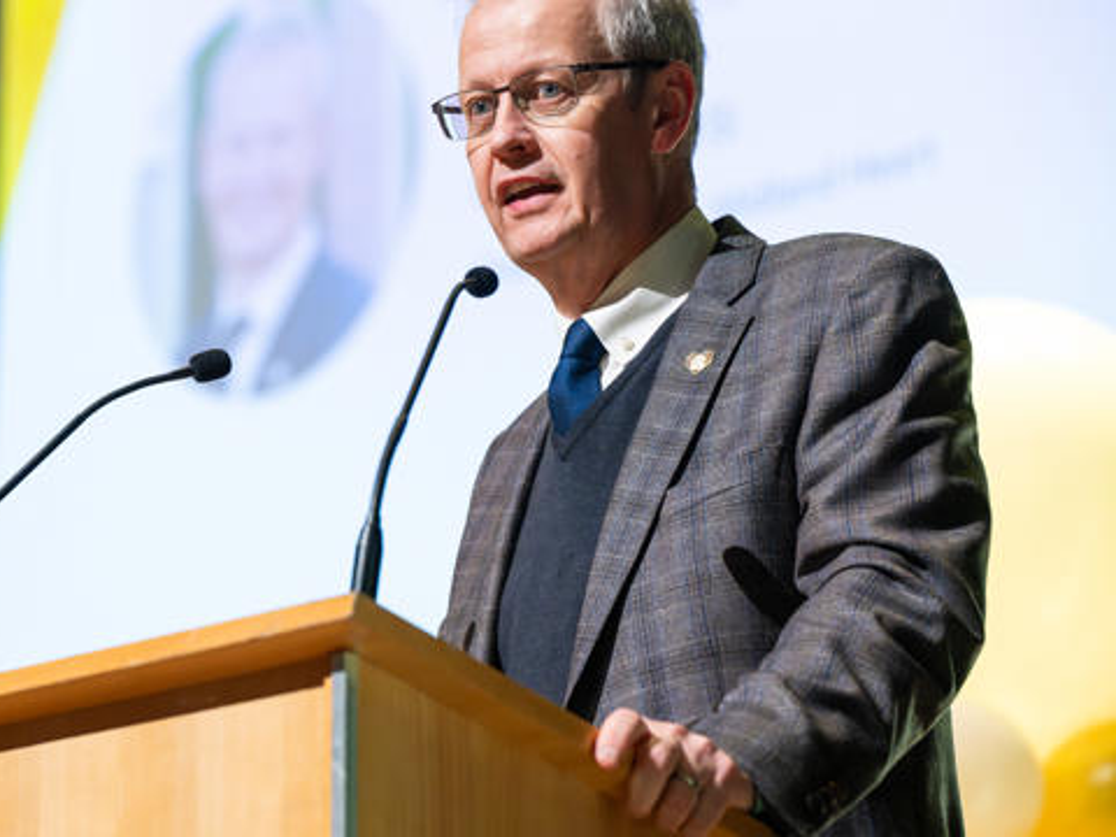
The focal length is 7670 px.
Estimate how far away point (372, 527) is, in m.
5.634
